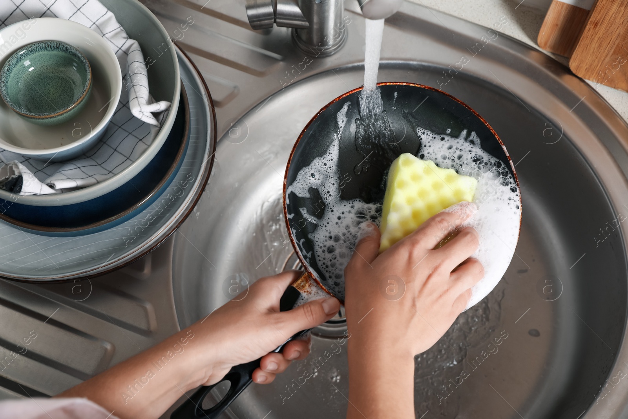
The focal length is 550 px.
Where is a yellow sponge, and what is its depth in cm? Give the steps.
Pixel: (418, 195)
Edge pixels: (380, 228), (453, 170)
Size in the image = √((453 - 380)² + (228 - 170)²) = 93 px
True size ≈ 7.5 cm
Distance from the camera = focal length × true size / size in the image = 550 × 7.5 / 93 = 44.4 cm
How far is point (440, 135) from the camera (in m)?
0.48
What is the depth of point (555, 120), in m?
0.52
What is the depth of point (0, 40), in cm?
42.5
